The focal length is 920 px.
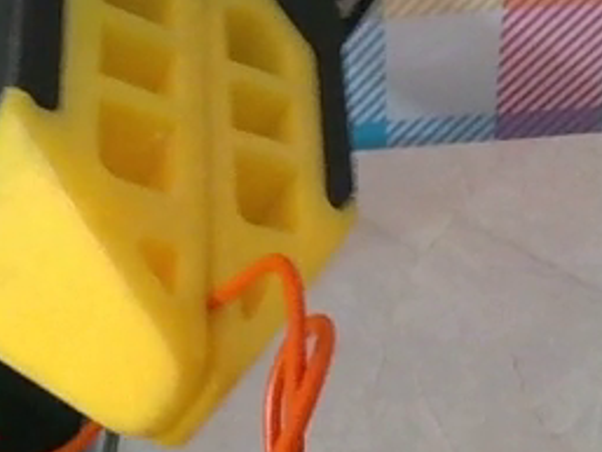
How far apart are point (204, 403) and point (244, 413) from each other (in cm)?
38.8

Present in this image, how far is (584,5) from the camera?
0.697m

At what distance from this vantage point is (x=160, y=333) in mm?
98

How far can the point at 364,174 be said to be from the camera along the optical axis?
0.662m

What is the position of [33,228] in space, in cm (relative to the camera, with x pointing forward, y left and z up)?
(10.1, 3.0, 0.0)

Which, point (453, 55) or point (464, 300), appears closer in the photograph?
point (464, 300)

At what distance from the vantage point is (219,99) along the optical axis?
11.8cm

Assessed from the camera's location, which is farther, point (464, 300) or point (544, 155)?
point (544, 155)

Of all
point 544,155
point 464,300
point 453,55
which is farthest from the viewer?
point 453,55

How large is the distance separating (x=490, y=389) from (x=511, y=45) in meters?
0.325

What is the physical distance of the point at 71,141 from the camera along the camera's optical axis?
10.0 cm

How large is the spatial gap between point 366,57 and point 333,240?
61.1 centimetres

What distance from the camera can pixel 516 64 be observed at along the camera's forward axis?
0.722 metres

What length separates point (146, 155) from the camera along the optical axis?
111 millimetres

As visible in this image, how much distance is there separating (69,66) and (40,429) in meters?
0.384

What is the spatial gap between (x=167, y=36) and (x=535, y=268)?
0.477m

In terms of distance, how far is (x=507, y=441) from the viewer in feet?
1.495

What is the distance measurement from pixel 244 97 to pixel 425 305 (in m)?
0.433

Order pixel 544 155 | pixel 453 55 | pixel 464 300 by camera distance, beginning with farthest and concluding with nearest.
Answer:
pixel 453 55 > pixel 544 155 > pixel 464 300

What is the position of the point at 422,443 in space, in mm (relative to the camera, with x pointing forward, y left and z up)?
(458, -60, -109)

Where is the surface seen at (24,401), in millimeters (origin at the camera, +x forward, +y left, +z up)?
(448, 137, -87)

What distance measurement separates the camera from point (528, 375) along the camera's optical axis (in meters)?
0.491
